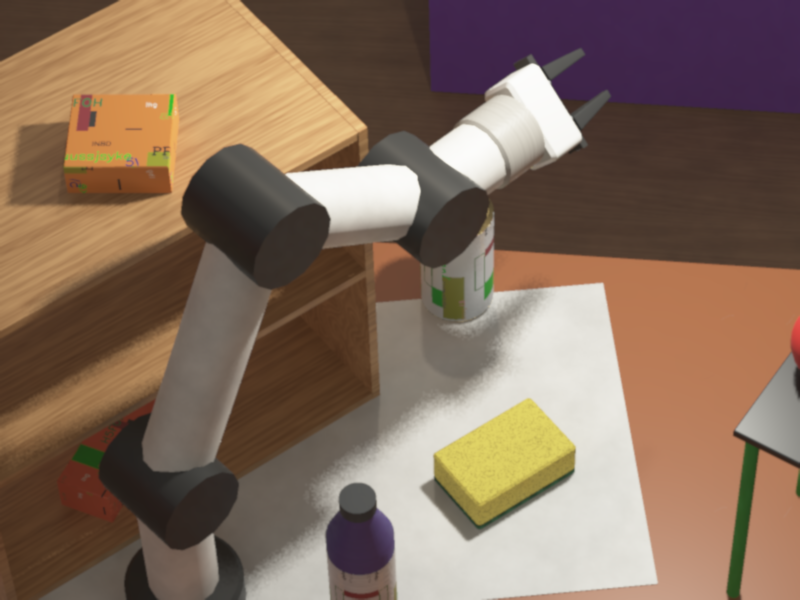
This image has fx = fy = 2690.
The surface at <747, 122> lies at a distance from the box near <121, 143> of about six feet.
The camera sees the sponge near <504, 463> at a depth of eight feet.
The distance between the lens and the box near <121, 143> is seven feet.
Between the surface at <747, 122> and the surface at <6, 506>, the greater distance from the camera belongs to the surface at <747, 122>.
